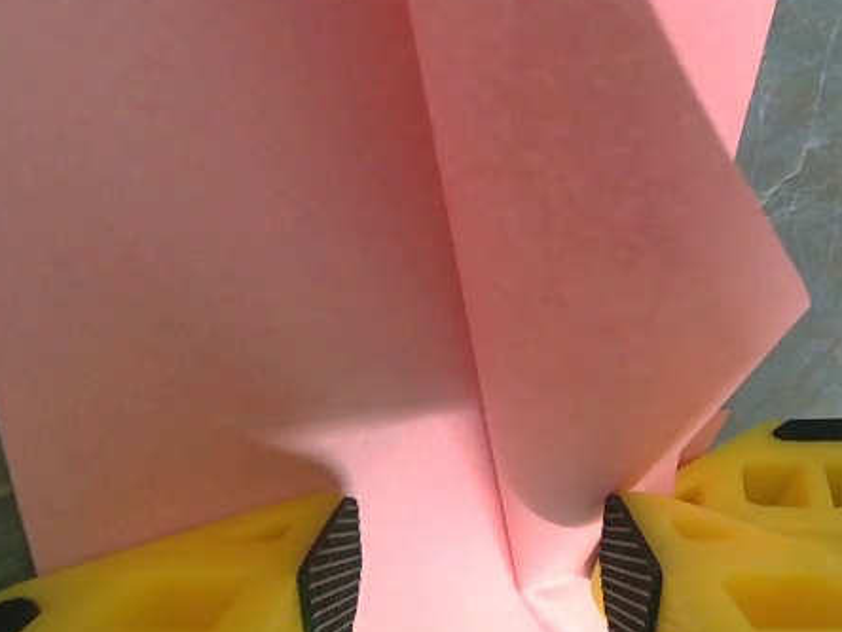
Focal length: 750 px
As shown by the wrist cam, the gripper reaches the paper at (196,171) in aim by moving up.
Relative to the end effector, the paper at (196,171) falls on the left.
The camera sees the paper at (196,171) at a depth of six centimetres.
